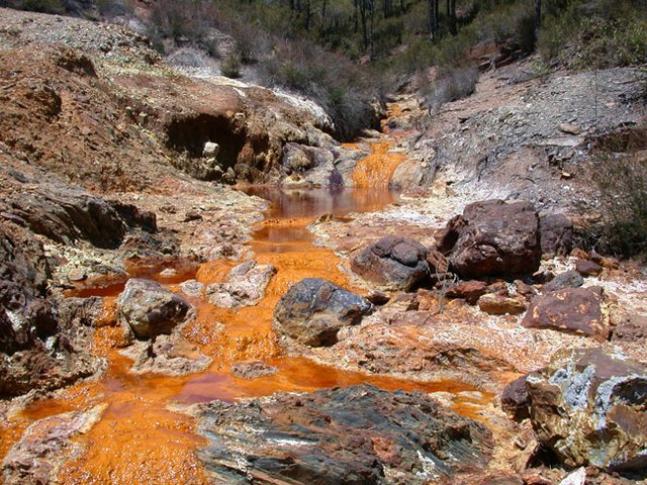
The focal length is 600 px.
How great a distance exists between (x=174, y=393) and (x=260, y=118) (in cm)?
1157

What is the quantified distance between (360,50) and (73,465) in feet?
106

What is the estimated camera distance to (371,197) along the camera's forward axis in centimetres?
1266

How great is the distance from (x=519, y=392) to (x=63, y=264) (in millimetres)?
4934

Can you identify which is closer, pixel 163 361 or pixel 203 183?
pixel 163 361

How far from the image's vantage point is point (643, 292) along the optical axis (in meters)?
6.29

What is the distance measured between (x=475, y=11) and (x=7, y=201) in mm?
28487

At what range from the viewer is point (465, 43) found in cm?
2300

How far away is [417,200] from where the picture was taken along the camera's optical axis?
11469mm

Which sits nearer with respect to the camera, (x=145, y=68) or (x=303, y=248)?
(x=303, y=248)

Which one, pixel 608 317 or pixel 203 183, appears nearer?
pixel 608 317

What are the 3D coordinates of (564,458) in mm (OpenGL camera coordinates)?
(1333, -1193, -3301)

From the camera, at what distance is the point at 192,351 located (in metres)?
5.53

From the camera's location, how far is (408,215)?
10055 millimetres

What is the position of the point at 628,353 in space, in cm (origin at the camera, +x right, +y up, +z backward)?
(264, -96, -518)

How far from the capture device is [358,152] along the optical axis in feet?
51.3

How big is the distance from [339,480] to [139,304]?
127 inches

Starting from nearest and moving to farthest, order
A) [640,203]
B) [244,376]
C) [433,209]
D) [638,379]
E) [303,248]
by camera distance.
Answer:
[638,379], [244,376], [640,203], [303,248], [433,209]

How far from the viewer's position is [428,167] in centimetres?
1329

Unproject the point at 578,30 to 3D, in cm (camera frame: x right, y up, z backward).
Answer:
(681, 565, -1594)

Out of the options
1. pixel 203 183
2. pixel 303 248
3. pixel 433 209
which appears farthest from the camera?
pixel 203 183

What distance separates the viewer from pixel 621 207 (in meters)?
7.22

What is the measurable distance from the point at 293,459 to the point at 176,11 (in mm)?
20376
